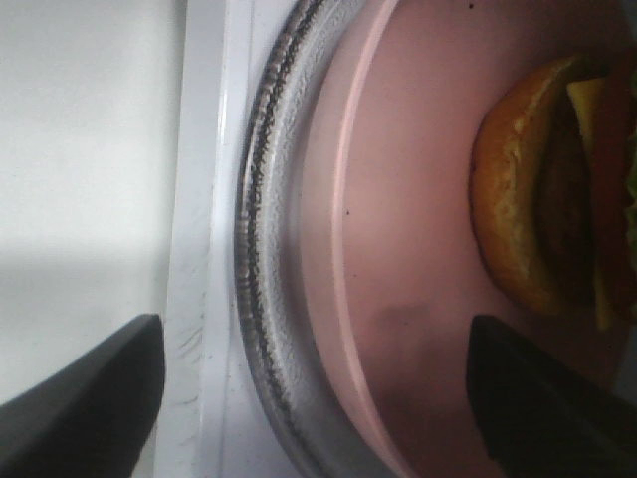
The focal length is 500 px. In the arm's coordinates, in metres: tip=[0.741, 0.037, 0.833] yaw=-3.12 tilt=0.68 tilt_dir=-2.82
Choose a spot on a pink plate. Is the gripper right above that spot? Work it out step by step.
Pink plate: at (398, 250)
Where the gripper would land: (319, 350)
Gap right in the image: about 0.058 m
Gap up in the image: about 0.011 m
Image right, in the arm's axes = (cos(yaw), sin(yaw)) = (cos(-3.12), sin(-3.12)) = (-1.000, -0.022)
Image up, in the arm's axes = (-sin(yaw), cos(yaw)) = (0.022, -1.000)
Move = gap right * image right + gap up * image up = 0.058 * (-1.000, -0.022) + 0.011 * (0.022, -1.000) = (-0.058, -0.012) m
Target = tip + move = (0.741, 0.037) + (-0.058, -0.012) = (0.683, 0.025) m
Length of the move = sqrt((-0.058)^2 + (-0.012)^2) = 0.059 m
Lined up (within 0.02 m)? 0.059 >= 0.02, so no
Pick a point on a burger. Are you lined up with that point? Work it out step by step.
Burger: at (557, 190)
Where the gripper would land: (319, 350)
Gap right in the image: about 0.114 m
Gap up in the image: about 0.032 m
Image right, in the arm's axes = (cos(yaw), sin(yaw)) = (cos(-3.12), sin(-3.12)) = (-1.000, -0.022)
Image up, in the arm's axes = (-sin(yaw), cos(yaw)) = (0.022, -1.000)
Move = gap right * image right + gap up * image up = 0.114 * (-1.000, -0.022) + 0.032 * (0.022, -1.000) = (-0.113, -0.035) m
Target = tip + move = (0.741, 0.037) + (-0.113, -0.035) = (0.628, 0.002) m
Length of the move = sqrt((-0.113)^2 + (-0.035)^2) = 0.118 m
Lined up (within 0.02 m)? 0.118 >= 0.02, so no
